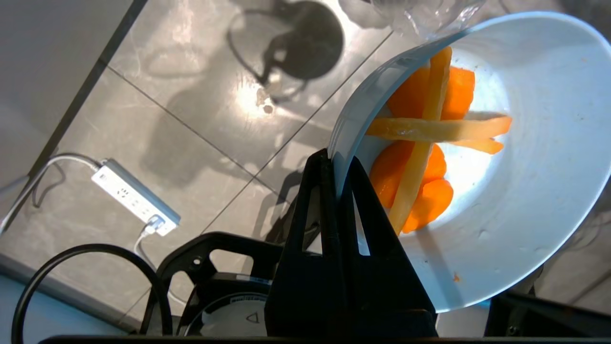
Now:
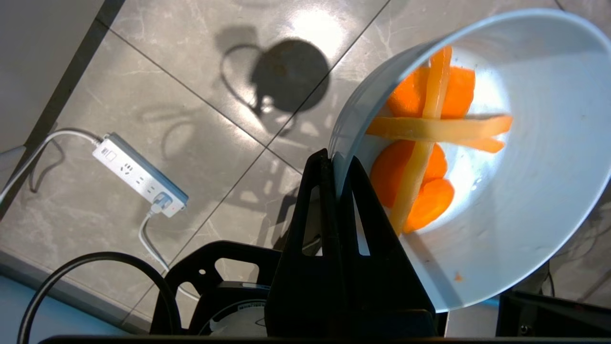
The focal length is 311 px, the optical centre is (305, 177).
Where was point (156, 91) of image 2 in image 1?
[151, 123]
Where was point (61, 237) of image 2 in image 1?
[62, 247]
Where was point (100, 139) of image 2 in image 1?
[98, 164]
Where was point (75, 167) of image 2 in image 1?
[74, 187]
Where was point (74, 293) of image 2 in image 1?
[74, 295]
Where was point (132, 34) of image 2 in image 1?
[129, 72]
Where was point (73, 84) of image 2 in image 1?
[73, 114]
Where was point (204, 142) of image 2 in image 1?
[195, 170]
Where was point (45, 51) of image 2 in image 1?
[46, 107]
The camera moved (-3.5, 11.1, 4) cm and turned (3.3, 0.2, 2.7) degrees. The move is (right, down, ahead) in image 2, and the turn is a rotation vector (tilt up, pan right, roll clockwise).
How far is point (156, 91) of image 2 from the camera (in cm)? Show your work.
Match in image 1: (151, 123)
Lens distortion: small
Without the rotation = (151, 123) rotated by (-3.3, -0.2, -2.7) degrees = (149, 148)
Shift in y = 148 - 91 = 57 px
Pixels from centre = 148 - 177 = -29 px
Depth = (focal length × move down - pixels from centre × move ahead) / shift = (311 × 11.1 - (-29) × 4) / 57 = (3452.1 - (-116)) / 57 = 3568.1 / 57 = 62.6 cm
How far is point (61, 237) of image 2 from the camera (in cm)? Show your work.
Match in image 1: (62, 247)
Lens distortion: small
Without the rotation = (62, 247) rotated by (-3.3, -0.2, -2.7) degrees = (60, 278)
Shift in y = 278 - 237 = 41 px
Pixels from centre = 278 - 177 = 101 px
Depth = (focal length × move down - pixels from centre × move ahead) / shift = (311 × 11.1 - 101 × 4) / 41 = (3452.1 - 404) / 41 = 3048.1 / 41 = 74.3 cm
